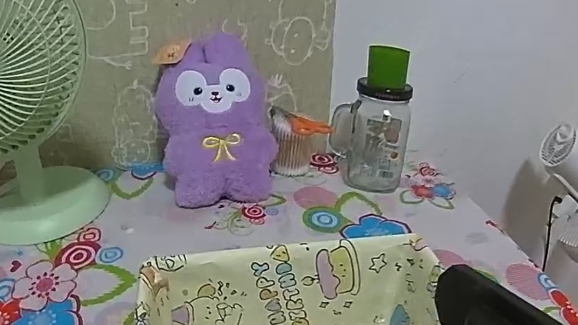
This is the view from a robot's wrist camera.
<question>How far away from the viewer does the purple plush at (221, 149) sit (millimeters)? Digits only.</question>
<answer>494</answer>
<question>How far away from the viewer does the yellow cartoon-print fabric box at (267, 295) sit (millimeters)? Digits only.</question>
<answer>291</answer>
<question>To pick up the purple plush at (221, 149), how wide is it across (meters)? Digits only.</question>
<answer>0.126</answer>
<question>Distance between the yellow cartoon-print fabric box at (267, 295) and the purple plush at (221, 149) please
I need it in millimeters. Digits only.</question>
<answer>247</answer>
